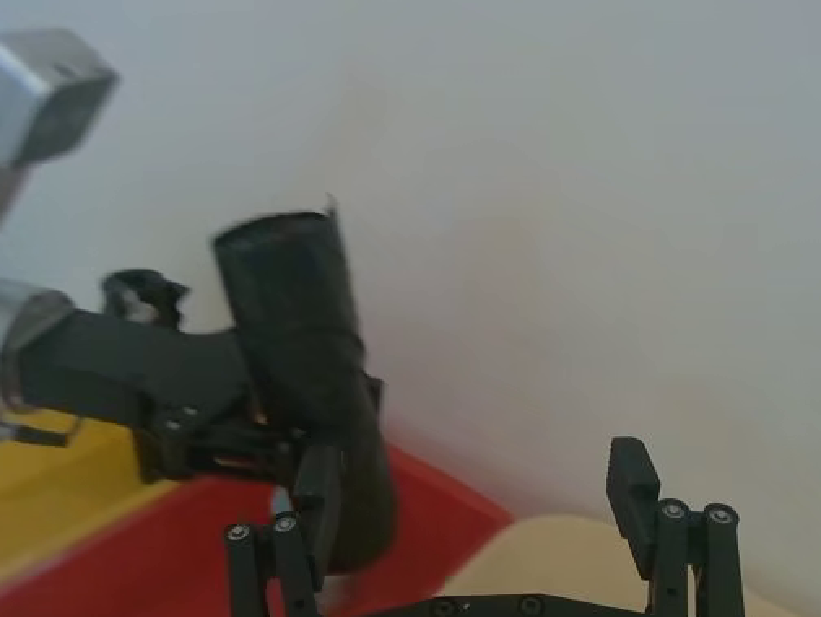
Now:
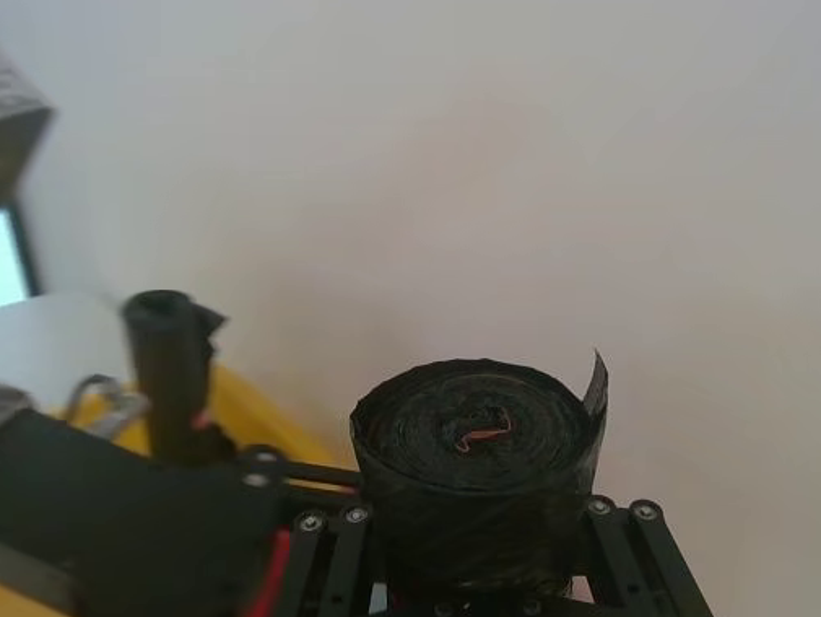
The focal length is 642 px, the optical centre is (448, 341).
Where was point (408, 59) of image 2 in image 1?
[326, 67]
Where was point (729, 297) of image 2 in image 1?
[568, 211]
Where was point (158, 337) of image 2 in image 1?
[136, 302]
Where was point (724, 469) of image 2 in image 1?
[583, 340]
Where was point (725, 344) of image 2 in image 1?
[571, 246]
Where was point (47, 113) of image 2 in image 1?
[112, 80]
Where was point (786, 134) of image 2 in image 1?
[588, 93]
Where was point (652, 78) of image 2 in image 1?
[501, 65]
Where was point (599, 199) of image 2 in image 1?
[475, 155]
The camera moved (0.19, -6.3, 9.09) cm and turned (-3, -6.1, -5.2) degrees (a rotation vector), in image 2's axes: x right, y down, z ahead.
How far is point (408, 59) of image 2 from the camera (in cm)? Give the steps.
Same point in image 1: (326, 67)
Lens distortion: small
Without the rotation = (326, 67) rotated by (3, 6.1, 5.2) degrees = (421, 23)
Disparity in y = 23 - 59 = -36 px
Pixels from centre = 23 - 341 = -318 px
Depth = (focal length * move down - pixels from centre * move ahead) / disparity = (642 * (-6.3) - (-318) * 9.09) / (-36) = (-4044.6 - (-2890.62)) / (-36) = -1153.98 / (-36) = 32.1 cm
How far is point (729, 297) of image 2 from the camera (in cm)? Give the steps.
Same point in image 1: (568, 211)
Lens distortion: small
Without the rotation = (568, 211) rotated by (3, 6.1, 5.2) degrees = (656, 187)
Disparity in y = 187 - 297 = -110 px
Pixels from centre = 187 - 341 = -154 px
Depth = (focal length * move down - pixels from centre * move ahead) / disparity = (642 * (-6.3) - (-154) * 9.09) / (-110) = (-4044.6 - (-1399.86)) / (-110) = -2644.74 / (-110) = 24.0 cm
